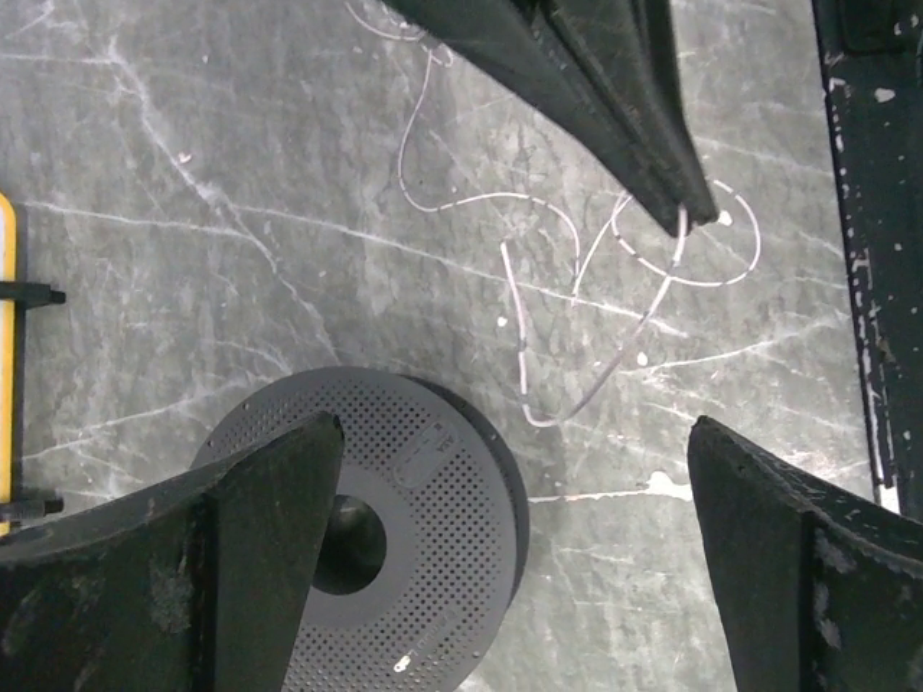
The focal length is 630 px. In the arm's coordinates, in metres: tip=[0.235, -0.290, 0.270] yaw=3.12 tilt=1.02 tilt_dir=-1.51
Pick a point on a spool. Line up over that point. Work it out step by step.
Spool: at (423, 555)
Where the gripper would land: (581, 426)
Gap right in the image ≈ -0.081 m
Gap up in the image ≈ -0.072 m
Image right, in the arm's axes = (cos(yaw), sin(yaw)) = (cos(3.12), sin(3.12)) = (-1.000, 0.022)
Image up, in the arm's axes = (-sin(yaw), cos(yaw)) = (-0.022, -1.000)
Move = gap right × image right + gap up × image up = -0.081 × (-1.000, 0.022) + (-0.072) × (-0.022, -1.000) = (0.083, 0.070) m
Target = tip + move = (0.235, -0.290) + (0.083, 0.070) = (0.318, -0.220) m
Distance to move = √(0.083² + 0.070²) = 0.109 m
Lined up before moving (within 0.02 m)? 0.109 ≥ 0.02, so no
